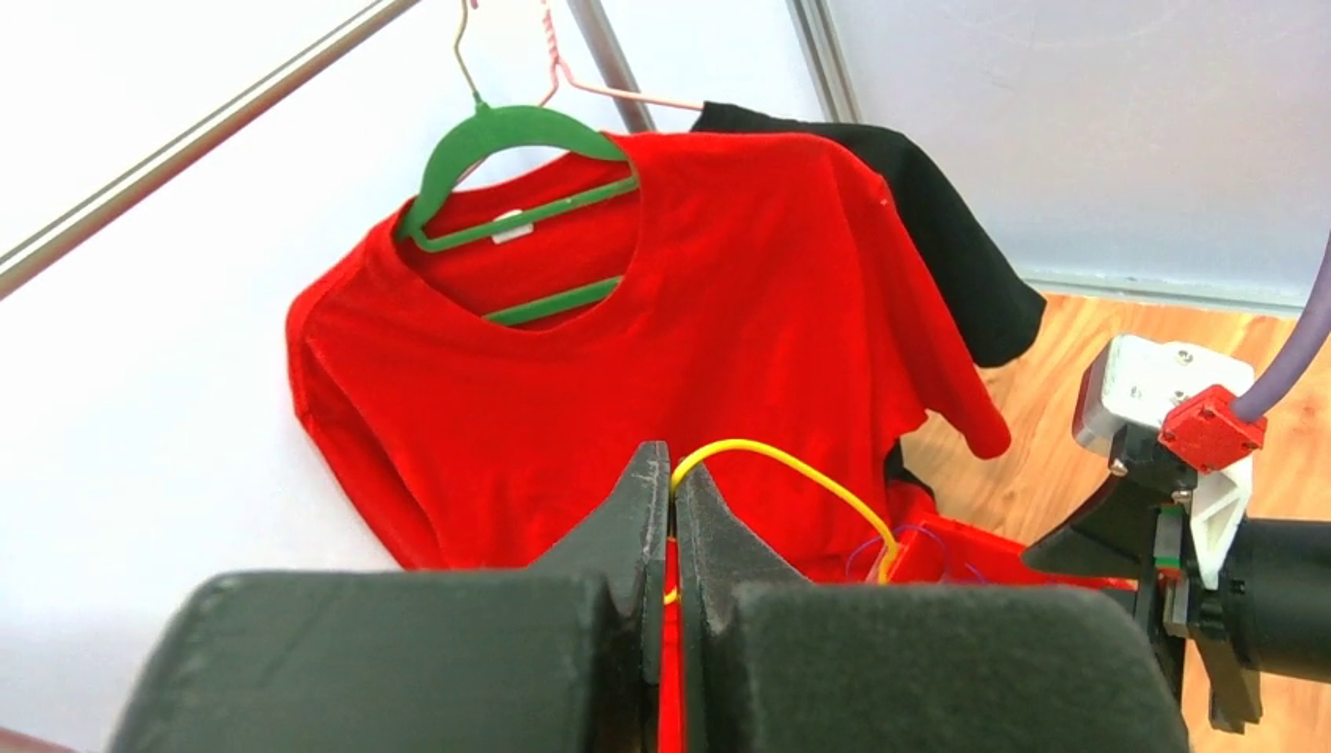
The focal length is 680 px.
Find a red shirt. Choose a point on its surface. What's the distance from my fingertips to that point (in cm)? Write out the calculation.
Where the fingertips would meet: at (674, 467), depth ~ 14.9 cm
Red shirt: at (769, 336), depth ~ 48.4 cm
Ahead = object depth - fingertip depth = 48.4 - 14.9 = 33.5 cm
Right of the fingertips ~ 6.6 cm
Down from the fingertips ~ -5.2 cm
Distance = sqrt(ahead**2 + right**2 + down**2) = sqrt(33.5**2 + 6.6**2 + (-5.2)**2) = 34.5 cm
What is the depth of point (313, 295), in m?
0.445
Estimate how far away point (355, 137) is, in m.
0.492
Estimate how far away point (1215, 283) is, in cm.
69.7
